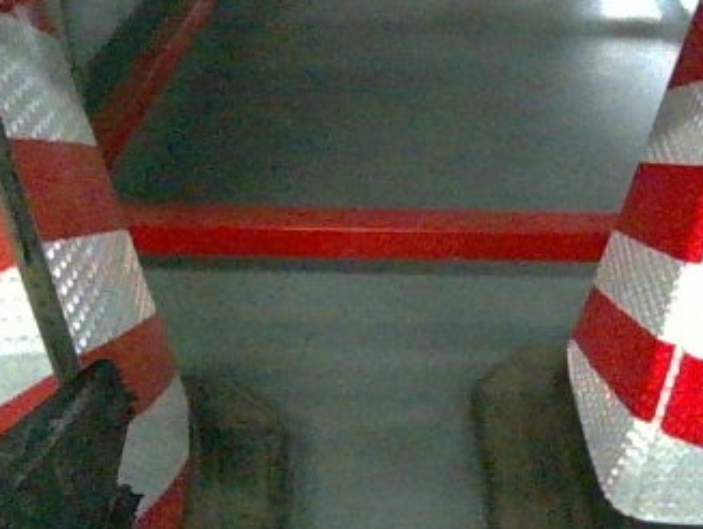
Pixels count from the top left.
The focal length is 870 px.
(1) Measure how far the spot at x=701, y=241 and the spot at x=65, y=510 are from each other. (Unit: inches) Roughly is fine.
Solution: approximately 20 in
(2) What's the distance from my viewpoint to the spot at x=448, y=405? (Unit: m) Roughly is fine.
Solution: approximately 0.87 m
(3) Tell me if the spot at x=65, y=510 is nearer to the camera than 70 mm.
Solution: no
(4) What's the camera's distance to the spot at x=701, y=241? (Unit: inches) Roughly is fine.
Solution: approximately 21 in
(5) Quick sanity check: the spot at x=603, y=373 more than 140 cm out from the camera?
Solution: no
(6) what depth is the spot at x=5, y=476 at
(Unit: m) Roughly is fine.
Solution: approximately 0.08 m
